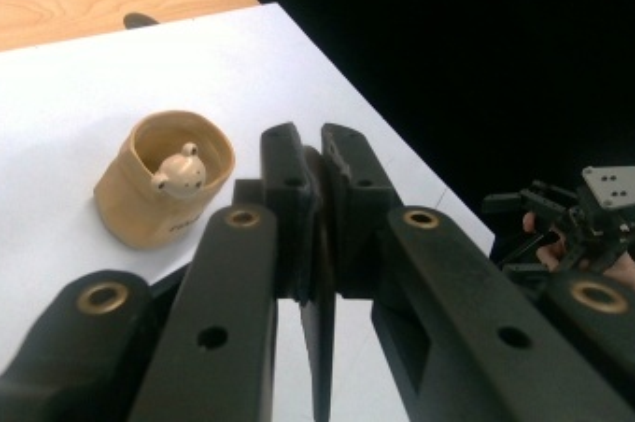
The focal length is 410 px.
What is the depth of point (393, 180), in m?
0.550
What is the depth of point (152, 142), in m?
0.288
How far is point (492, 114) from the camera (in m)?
1.032
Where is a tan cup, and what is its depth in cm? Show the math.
Pixel: (148, 217)
Endpoints: (118, 236), (205, 119)
Span in pixels = sqrt((205 - 118)^2 + (236 - 119)^2) = 146 px
Actual span: about 10.4 cm
Distance from the camera = focal length * actual span / span in pixels = 410 * 10.4 / 146 = 29.2 cm
